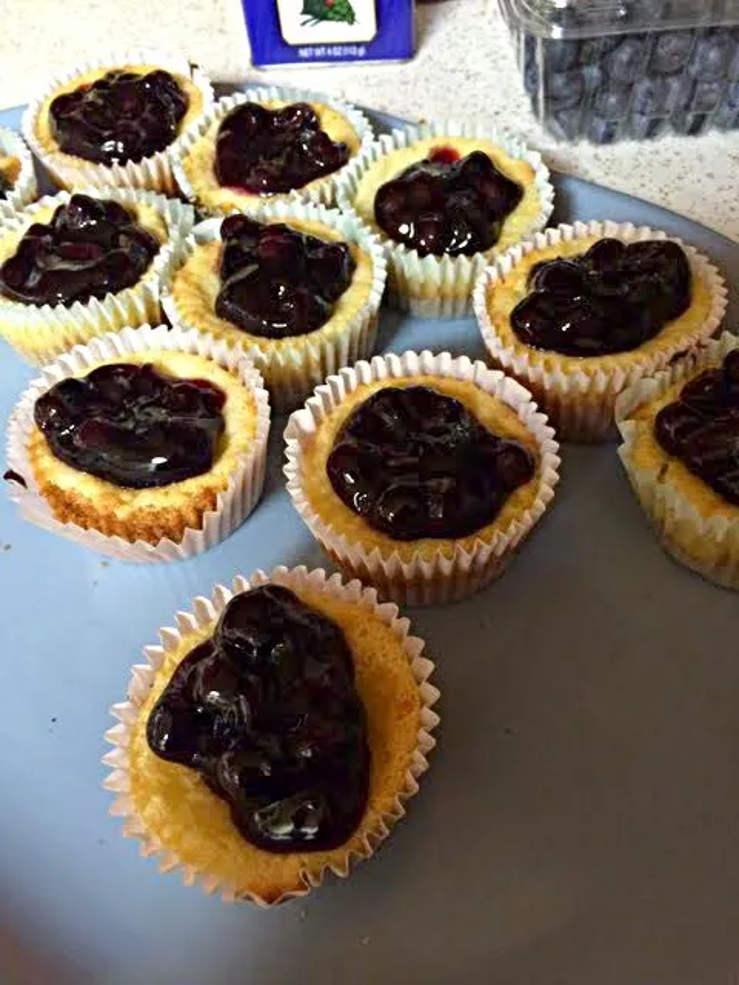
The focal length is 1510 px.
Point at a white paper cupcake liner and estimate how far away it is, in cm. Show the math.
Pixel: (208, 619)
Edges: (125, 825), (408, 622)
Span in pixels = √((408 − 125)² + (825 − 622)²) = 348 px
Physical span ≈ 7.8 cm
Distance = focal length × physical span ÷ span in pixels = 1510 × 7.8 ÷ 348 = 33.8 cm
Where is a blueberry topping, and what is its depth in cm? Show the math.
Pixel: (273, 724)
Edges: (233, 601), (313, 850)
Span in pixels = √((313 − 233)² + (850 − 601)²) = 262 px
Physical span ≈ 5.3 cm
Distance = focal length × physical span ÷ span in pixels = 1510 × 5.3 ÷ 262 = 30.5 cm
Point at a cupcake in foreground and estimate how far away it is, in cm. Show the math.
Pixel: (274, 734)
Edges: (160, 867), (391, 605)
Span in pixels = √((391 − 160)² + (867 − 605)²) = 349 px
Physical span ≈ 7.2 cm
Distance = focal length × physical span ÷ span in pixels = 1510 × 7.2 ÷ 349 = 31.2 cm
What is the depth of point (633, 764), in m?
0.342
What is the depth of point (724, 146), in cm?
46.6
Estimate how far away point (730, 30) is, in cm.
42.3
